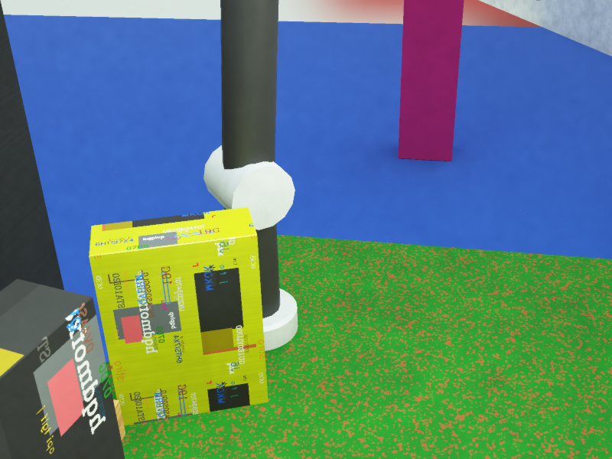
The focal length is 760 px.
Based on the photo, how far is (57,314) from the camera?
439 millimetres

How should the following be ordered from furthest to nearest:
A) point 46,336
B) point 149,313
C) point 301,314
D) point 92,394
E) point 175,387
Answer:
1. point 301,314
2. point 175,387
3. point 149,313
4. point 92,394
5. point 46,336

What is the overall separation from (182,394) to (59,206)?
6.825ft

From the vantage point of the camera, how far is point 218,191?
0.792 metres

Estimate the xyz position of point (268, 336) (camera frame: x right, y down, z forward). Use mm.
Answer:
(-42, 121, 854)

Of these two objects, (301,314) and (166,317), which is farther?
(301,314)

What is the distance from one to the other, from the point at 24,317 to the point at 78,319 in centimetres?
3.0

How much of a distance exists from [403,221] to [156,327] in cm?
187.9

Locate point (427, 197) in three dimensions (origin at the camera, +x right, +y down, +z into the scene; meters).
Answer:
(0.427, -0.112, 2.680)

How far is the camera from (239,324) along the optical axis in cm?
73.8

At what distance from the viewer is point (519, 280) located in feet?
3.218

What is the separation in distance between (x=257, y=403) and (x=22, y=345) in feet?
1.341

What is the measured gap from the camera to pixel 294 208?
263.6 centimetres

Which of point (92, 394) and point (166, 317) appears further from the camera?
point (166, 317)

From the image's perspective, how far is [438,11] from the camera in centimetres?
266.3

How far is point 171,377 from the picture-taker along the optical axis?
0.752m

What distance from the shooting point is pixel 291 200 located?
0.796 meters
